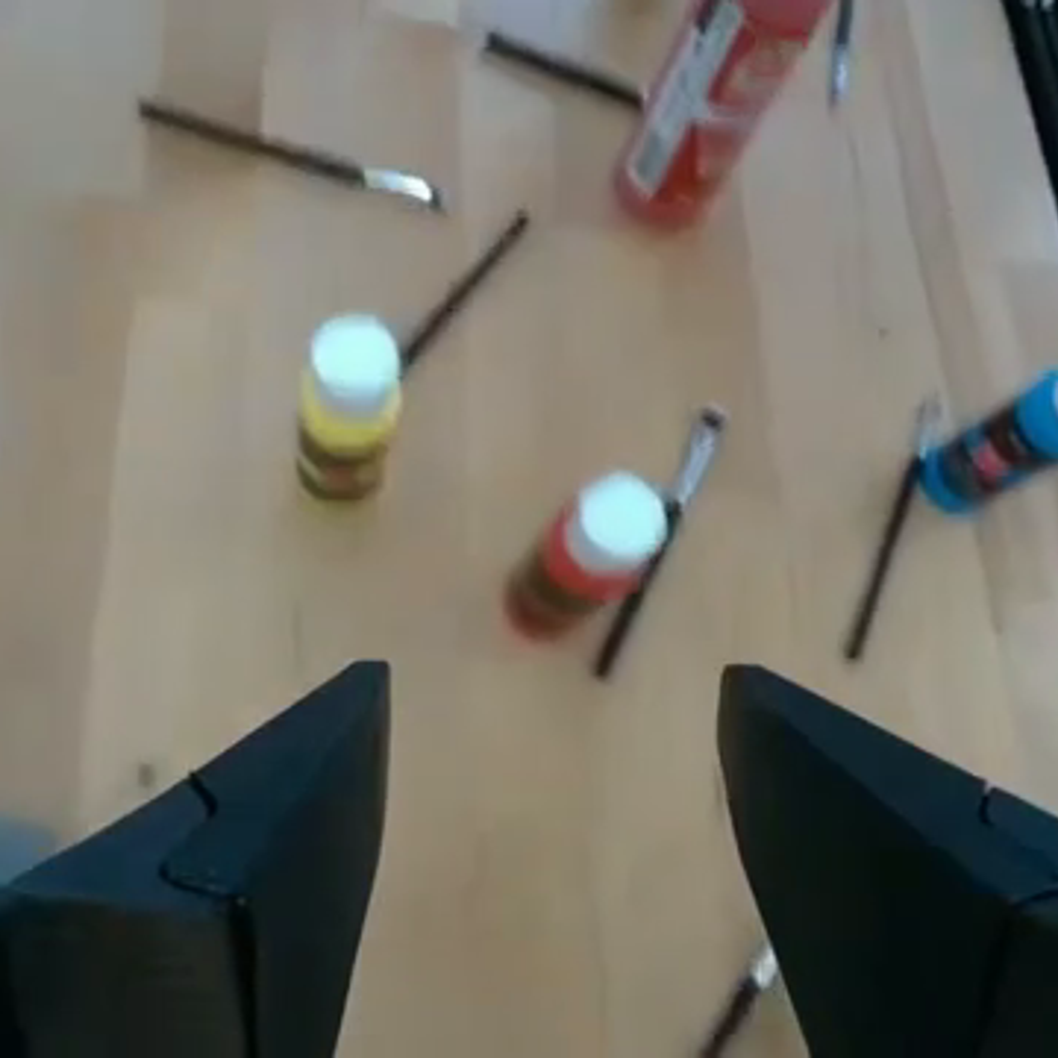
### Say someone nudges the red bottle at (739,45) straight toward the middle of the picture. Would it slide right or left?
left

### Trimming a strip off just one side edge, which side, right or left, would you crop to cut out the yellow bottle at (354,371) but keep the red bottle at (739,45)?
left

### Sorting the red bottle at (739,45) and the yellow bottle at (354,371) by pixel row counted from the top, largest first, which ends up first in the list: the red bottle at (739,45) or the yellow bottle at (354,371)?
the yellow bottle

